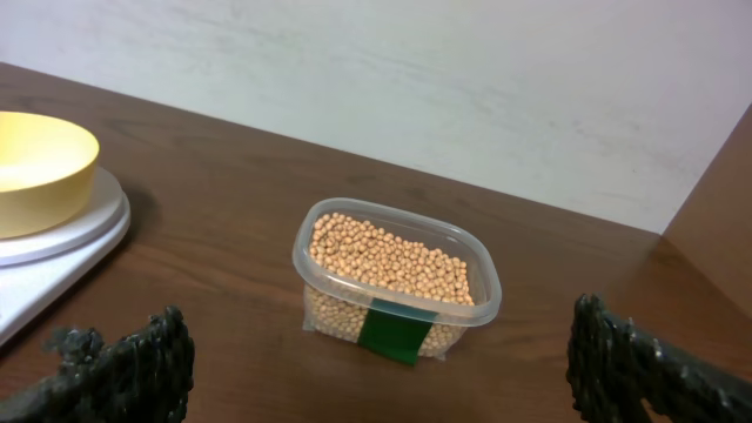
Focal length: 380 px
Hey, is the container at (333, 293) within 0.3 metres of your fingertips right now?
yes

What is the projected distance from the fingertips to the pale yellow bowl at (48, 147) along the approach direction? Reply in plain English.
The gripper's remaining advance to be level with the pale yellow bowl at (48, 147) is 0.222 metres.

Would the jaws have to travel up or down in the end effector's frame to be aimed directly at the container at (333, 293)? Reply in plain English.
In the tool frame, pointing straight at the container at (333, 293) requires the gripper to move down.

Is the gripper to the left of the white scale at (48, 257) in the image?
no

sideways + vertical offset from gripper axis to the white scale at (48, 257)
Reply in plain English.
To center the white scale at (48, 257) on the tool axis, the gripper moves 0.228 metres to the left and 0.070 metres down.

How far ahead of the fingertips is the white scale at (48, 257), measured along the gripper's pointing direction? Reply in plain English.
Projected onto the approach axis, the distance from the fingertips to the white scale at (48, 257) comes to 0.154 metres.

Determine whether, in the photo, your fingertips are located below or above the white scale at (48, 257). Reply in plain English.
The fingertips appear below the white scale at (48, 257) in the photo.

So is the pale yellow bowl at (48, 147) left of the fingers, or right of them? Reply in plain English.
In this image, the pale yellow bowl at (48, 147) sits on the gripper's left.

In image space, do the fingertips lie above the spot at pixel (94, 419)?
Yes.

